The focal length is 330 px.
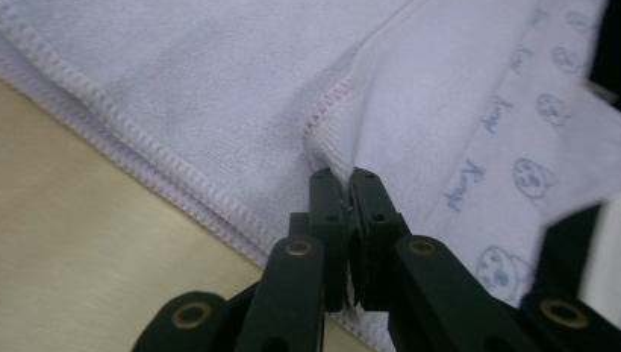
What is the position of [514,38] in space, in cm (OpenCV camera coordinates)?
(13.3, -9.0, 21.3)

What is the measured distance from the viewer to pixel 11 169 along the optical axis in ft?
0.379

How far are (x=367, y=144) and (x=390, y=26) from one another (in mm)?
83

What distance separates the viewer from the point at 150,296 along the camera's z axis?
0.379ft

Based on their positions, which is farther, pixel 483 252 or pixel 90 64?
pixel 483 252

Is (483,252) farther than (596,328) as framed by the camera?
Yes

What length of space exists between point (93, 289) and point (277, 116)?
0.293 feet

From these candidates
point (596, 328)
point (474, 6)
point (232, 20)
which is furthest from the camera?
point (474, 6)

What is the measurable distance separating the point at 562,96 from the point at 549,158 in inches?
2.15

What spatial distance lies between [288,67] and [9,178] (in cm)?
11.3

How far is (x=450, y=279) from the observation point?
60 mm

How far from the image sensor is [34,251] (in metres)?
0.110

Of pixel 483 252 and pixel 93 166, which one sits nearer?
pixel 93 166

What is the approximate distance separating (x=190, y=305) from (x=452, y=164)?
0.133m

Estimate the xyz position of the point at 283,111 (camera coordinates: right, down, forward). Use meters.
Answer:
(-0.011, -0.026, 0.133)

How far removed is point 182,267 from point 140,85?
0.062 meters

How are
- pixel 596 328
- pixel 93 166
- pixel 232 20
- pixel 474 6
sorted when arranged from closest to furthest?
pixel 596 328
pixel 93 166
pixel 232 20
pixel 474 6

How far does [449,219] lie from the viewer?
0.146 m

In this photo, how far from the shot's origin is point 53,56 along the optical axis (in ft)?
0.324

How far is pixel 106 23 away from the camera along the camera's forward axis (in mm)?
119

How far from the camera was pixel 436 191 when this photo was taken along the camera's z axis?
0.142 meters

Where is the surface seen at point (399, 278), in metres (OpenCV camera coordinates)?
(0.018, 0.021, 0.068)

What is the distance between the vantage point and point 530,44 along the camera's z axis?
0.725 ft
